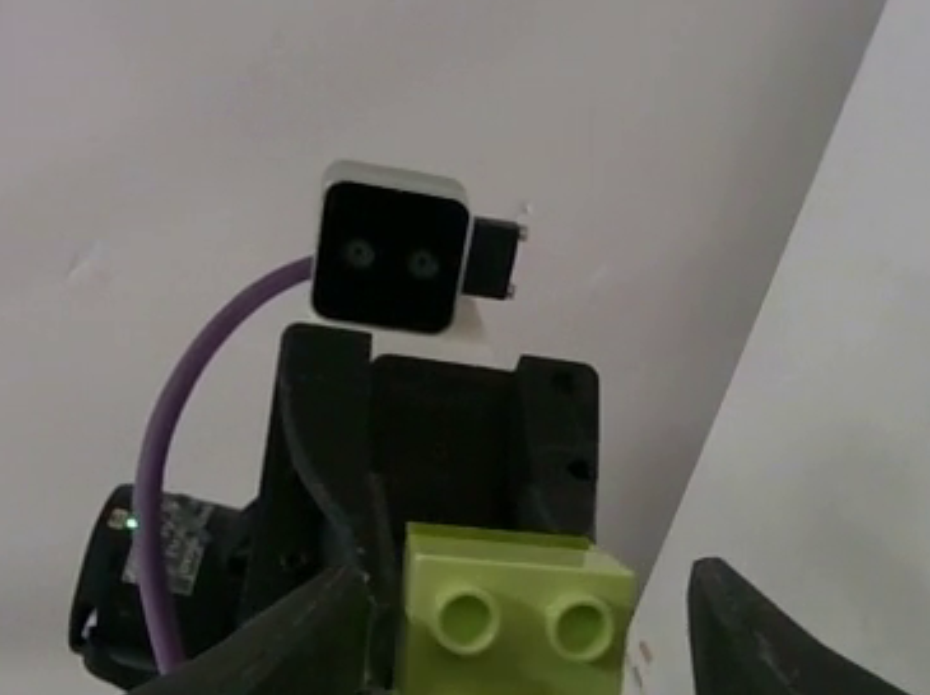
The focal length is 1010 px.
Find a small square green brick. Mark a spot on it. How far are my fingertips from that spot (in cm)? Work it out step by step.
Where the fingertips would meet: at (527, 580), depth ≈ 14.9 cm
Small square green brick: at (515, 614), depth ≈ 14.2 cm
Ahead = object depth - fingertip depth = 14.2 - 14.9 = -0.7 cm
Right of the fingertips ≈ -0.1 cm
Down from the fingertips ≈ 0.4 cm
Total distance = √(ahead² + right² + down²) = √((-0.7)² + (-0.1)² + 0.4²) = 0.8 cm
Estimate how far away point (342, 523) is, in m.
0.199
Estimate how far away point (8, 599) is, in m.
0.716
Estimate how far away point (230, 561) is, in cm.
30.9
